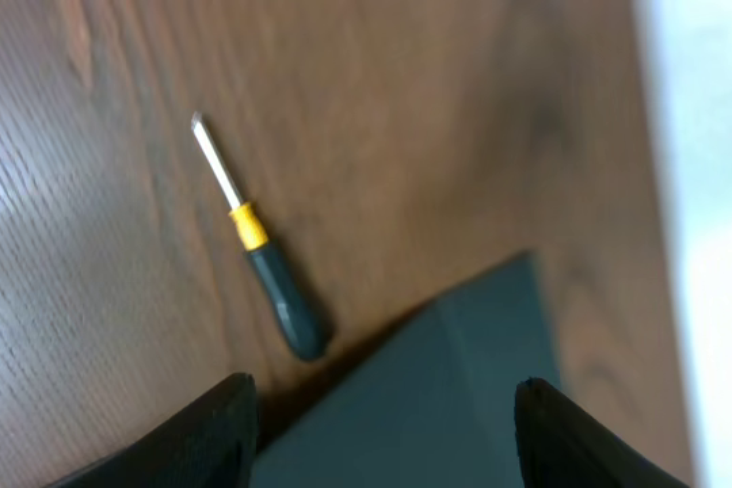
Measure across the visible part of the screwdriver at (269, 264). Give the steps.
Real span ≈ 15.4 cm
Edges: (195, 114), (316, 357)
Span in pixels = √((316 − 195)² + (357 − 114)²) = 271 px
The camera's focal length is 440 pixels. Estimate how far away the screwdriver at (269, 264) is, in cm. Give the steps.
Depth = focal length × real span ÷ span in pixels = 440 × 15.4 ÷ 271 = 25.0 cm
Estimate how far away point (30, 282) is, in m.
0.219
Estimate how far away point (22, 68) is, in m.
0.201
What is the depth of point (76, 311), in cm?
22.8
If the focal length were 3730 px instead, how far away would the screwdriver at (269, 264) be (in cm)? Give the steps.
Depth = focal length × real span ÷ span in pixels = 3730 × 15.4 ÷ 271 = 212.0 cm
